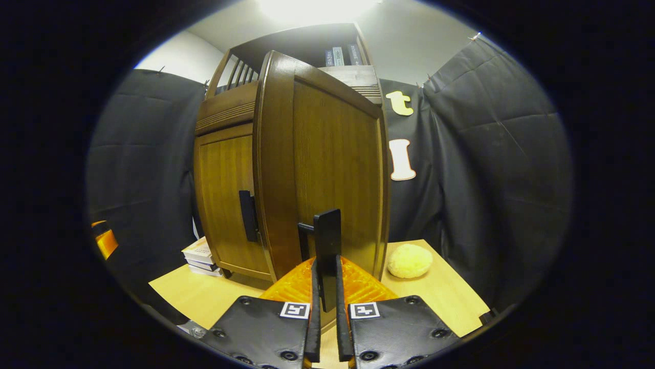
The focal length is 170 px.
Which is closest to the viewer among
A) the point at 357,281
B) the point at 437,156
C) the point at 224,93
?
the point at 357,281

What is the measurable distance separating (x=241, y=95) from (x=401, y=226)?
1.252 m

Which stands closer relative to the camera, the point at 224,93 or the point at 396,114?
the point at 224,93

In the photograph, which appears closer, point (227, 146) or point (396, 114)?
point (227, 146)

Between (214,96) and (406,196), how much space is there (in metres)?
1.251

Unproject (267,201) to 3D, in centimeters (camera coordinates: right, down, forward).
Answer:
(-5.2, 1.3, 13.2)

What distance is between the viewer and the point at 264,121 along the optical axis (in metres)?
0.122

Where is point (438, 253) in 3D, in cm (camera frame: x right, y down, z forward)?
(72.0, 48.4, 82.7)

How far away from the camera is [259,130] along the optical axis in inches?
4.77

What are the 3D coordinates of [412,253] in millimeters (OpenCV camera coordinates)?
(305, 269, 503)

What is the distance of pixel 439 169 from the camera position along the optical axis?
3.092 ft

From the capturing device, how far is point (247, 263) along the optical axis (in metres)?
0.418

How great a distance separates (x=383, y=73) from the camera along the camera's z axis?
3.545 ft

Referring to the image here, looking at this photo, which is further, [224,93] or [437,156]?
[437,156]

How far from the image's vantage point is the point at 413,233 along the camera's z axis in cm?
109.6

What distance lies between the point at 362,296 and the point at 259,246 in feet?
1.325

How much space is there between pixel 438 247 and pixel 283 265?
1.116m

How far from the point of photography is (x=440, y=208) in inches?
35.87

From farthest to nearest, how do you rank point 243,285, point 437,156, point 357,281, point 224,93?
1. point 437,156
2. point 243,285
3. point 224,93
4. point 357,281

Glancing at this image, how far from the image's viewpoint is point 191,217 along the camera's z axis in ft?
2.502

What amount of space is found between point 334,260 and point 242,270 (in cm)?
48.2

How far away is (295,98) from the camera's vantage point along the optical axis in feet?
0.481

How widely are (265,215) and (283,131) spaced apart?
0.087 meters
